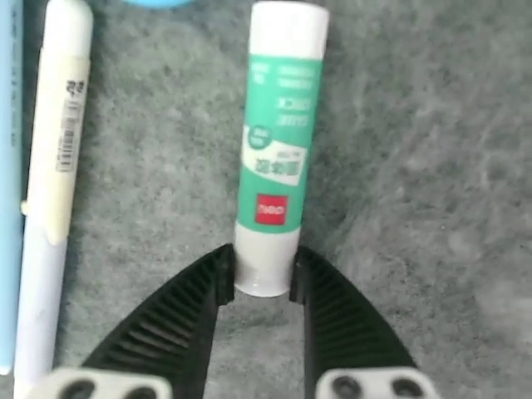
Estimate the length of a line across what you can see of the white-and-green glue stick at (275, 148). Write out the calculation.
Actual size ≈ 1.9 cm
Endpoints: (241, 145), (309, 152)
Size in pixels = √((309 − 241)² + (152 − 145)²) = 68 px
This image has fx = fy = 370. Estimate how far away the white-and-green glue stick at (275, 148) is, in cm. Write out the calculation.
Distance = focal length × actual size ÷ size in pixels = 370 × 1.9 ÷ 68 = 10.3 cm
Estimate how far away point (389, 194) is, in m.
0.122
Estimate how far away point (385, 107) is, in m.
0.114
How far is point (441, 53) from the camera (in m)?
0.109
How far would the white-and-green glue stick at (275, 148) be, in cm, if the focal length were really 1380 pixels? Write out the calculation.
Distance = focal length × actual size ÷ size in pixels = 1380 × 1.9 ÷ 68 = 38.6 cm
